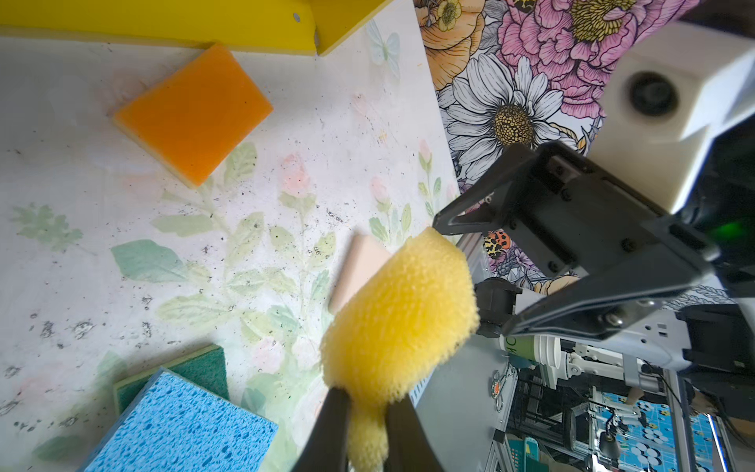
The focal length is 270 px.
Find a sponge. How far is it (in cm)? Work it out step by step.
Location: (195, 115)
Opposite edges: (152, 155), (239, 65)
Size in the image = sqrt((239 - 152)^2 + (155 - 65)^2) = 125 px
Physical size: about 11.5 cm
Distance = focal length * physical size / size in the image = 270 * 11.5 / 125 = 24.8 cm
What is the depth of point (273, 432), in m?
0.246
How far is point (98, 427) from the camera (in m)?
0.188
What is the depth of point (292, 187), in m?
0.318
